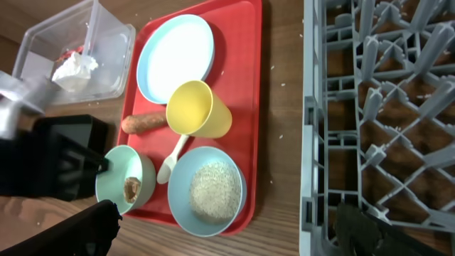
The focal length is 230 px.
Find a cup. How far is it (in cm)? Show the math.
Pixel: (197, 113)
Edge pixels: (174, 91), (219, 137)
Apparent size = √((219 − 174)² + (137 − 91)²) = 64 px
Physical size ≈ 9.4 cm
Distance from the camera = focal length × physical size ÷ apparent size = 230 × 9.4 ÷ 64 = 33.8 cm
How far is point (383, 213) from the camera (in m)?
0.182
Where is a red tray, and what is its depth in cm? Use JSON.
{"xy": [232, 16], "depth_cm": 41.9}
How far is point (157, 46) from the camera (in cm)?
49.1
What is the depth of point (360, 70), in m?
0.286
